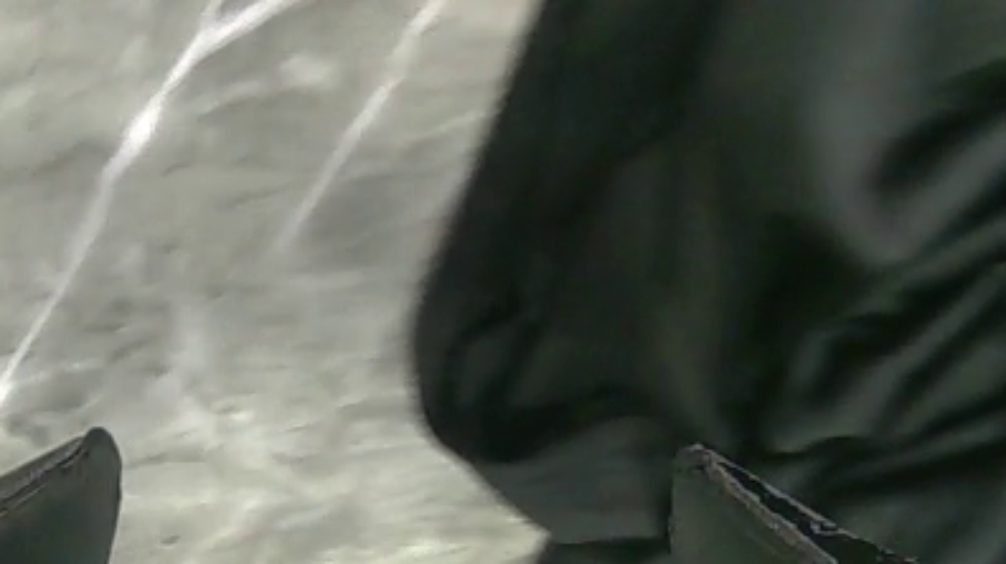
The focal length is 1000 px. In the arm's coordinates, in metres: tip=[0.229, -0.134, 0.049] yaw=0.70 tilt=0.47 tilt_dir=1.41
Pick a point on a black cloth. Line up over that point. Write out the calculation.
Black cloth: at (854, 199)
Going straight down, the gripper lands at: (320, 328)
Gap right in the image ≈ 0.083 m
Gap up in the image ≈ 0.028 m
Image right, in the arm's axes = (cos(yaw), sin(yaw)) = (cos(0.70), sin(0.70)) = (0.765, 0.644)
Image up, in the arm's axes = (-sin(yaw), cos(yaw)) = (-0.644, 0.765)
Move = gap right * image right + gap up * image up = 0.083 * (0.765, 0.644) + 0.028 * (-0.644, 0.765) = (0.045, 0.075) m
Goal = tip + move = (0.229, -0.134) + (0.045, 0.075) = (0.274, -0.059) m
Distance to move = sqrt(0.045^2 + 0.075^2) = 0.087 m
Lined up before the move (within 0.02 m)? 0.087 >= 0.02, so no
